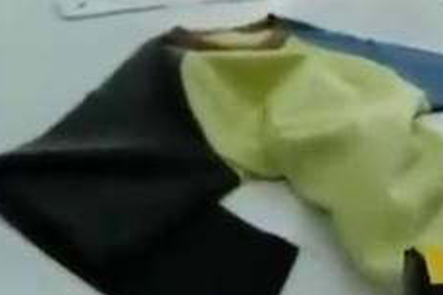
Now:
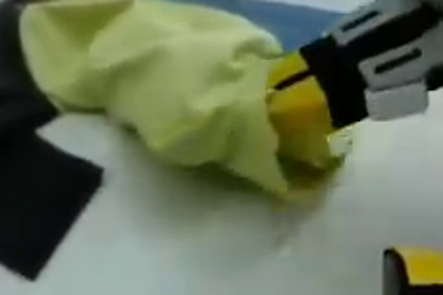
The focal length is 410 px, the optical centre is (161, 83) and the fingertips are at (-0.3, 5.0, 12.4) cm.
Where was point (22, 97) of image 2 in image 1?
[202, 164]
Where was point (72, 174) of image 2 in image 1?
[267, 254]
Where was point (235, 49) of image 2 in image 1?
[413, 116]
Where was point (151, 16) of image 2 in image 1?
[323, 73]
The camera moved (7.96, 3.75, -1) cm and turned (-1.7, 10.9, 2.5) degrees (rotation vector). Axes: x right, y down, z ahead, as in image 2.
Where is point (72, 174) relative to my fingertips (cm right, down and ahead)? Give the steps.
Same point in image 1: (267, 254)
Lens distortion: too large to triangulate
Depth ≈ 25.2 cm
Right of the camera ≈ -5.7 cm
Down from the camera ≈ 5.7 cm
Offset = (right, down, depth) - fingertips = (-5.7, 5.7, 25.2) - (-0.3, 5.0, 12.4) = (-5.4, 0.7, 12.8) cm
If I closed now, would that point be between the fingertips? no
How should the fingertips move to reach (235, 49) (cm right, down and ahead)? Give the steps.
Same point in image 1: (413, 116)
Lens distortion: too large to triangulate
Depth ≈ 29.0 cm
Right of the camera = (x - centre x) × depth / focal length = (235 - 161) × 29.0 / 410 = 5.2 cm
Down from the camera = (y - centre y) × depth / focal length = (49 - 83) × 29.0 / 410 = -2.4 cm
Offset = (right, down, depth) - fingertips = (5.2, -2.4, 29.0) - (-0.3, 5.0, 12.4) = (5.5, -7.4, 16.6) cm
If I closed now, would that point be between the fingertips? no
